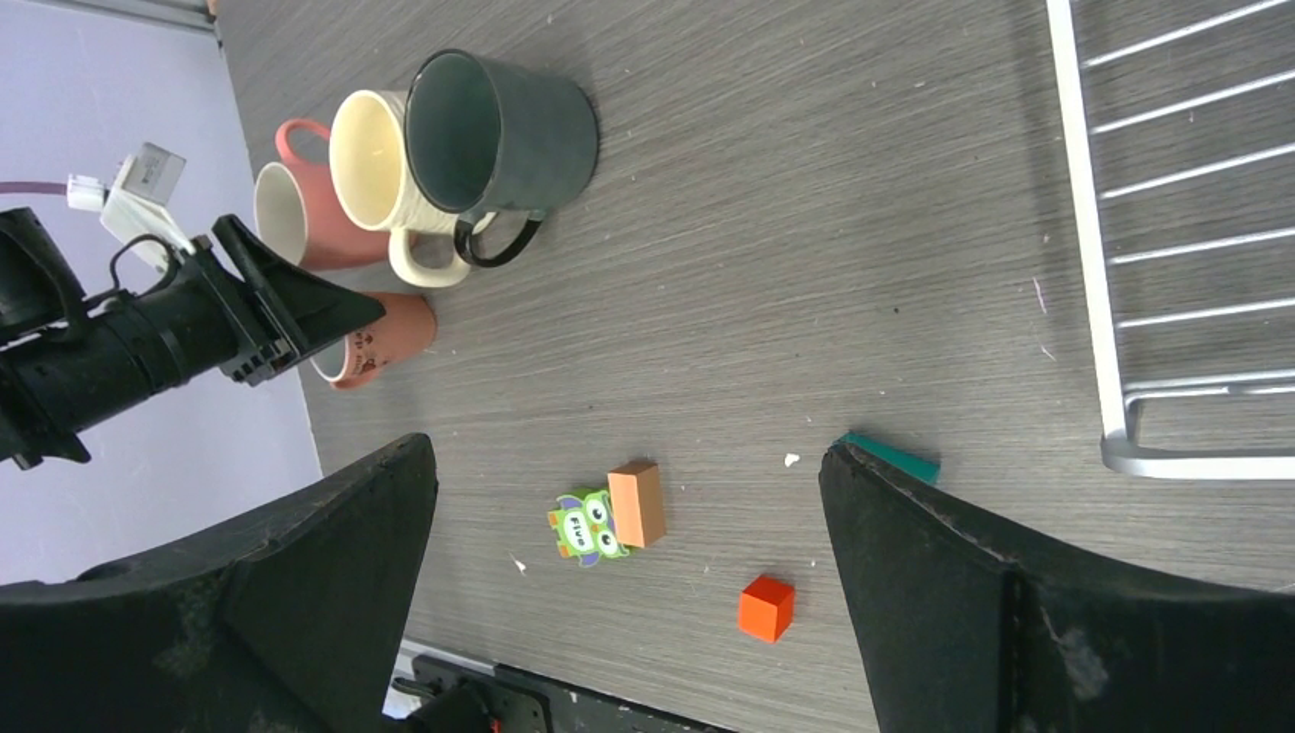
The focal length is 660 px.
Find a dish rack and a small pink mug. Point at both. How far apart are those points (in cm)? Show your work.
Dish rack: pixel (1135, 458), depth ≈ 20.5 cm
Small pink mug: pixel (397, 335), depth ≈ 53.0 cm
Difference in the image plane ≈ 35.4 cm
Depth difference = 53.0 − 20.5 = 32.5 cm
Straight-line distance = √(difference in the image plane² + depth difference²) = √(35.4² + 32.5²) = 48.1 cm
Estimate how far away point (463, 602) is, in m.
0.620
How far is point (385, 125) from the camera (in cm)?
45.6
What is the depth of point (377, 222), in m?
0.456
